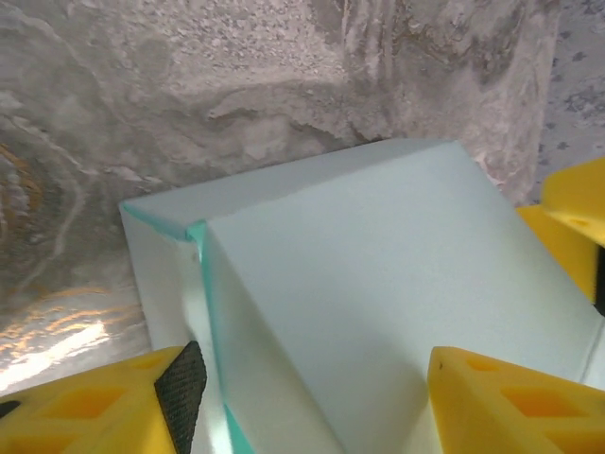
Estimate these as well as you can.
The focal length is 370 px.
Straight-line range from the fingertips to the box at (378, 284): 2.9 centimeters.
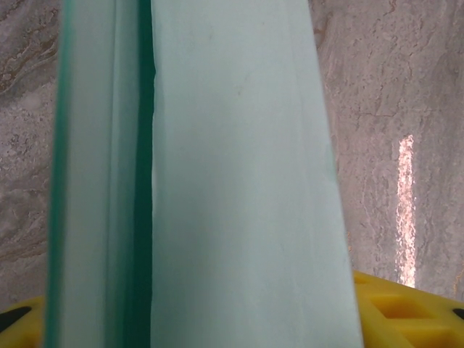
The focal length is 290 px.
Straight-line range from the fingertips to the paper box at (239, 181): 4.7 centimeters.
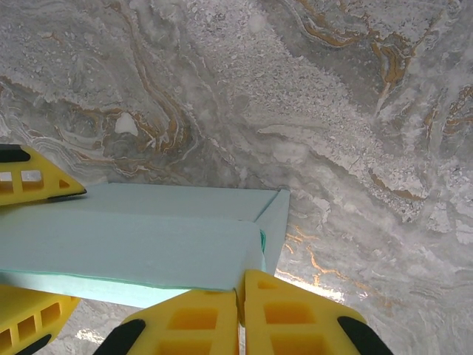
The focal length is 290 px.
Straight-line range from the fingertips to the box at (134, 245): 4.0 centimeters.
